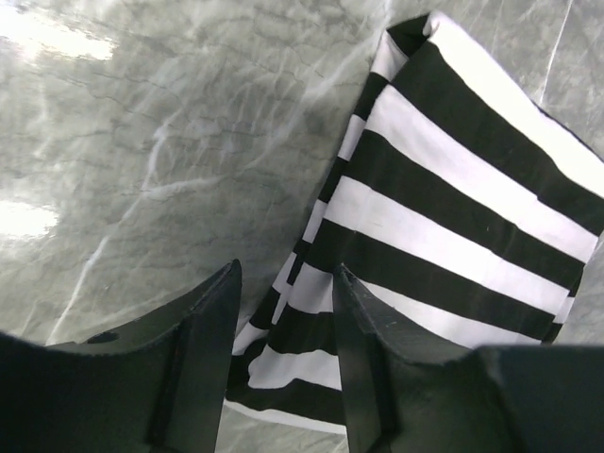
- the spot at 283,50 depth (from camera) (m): 0.143
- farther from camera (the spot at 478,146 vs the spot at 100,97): spot at 478,146
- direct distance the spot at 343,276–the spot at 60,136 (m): 0.108
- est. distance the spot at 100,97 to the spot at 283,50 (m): 0.069
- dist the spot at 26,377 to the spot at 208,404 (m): 0.069
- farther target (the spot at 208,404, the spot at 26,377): spot at 208,404
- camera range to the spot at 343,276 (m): 0.131
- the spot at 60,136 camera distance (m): 0.123
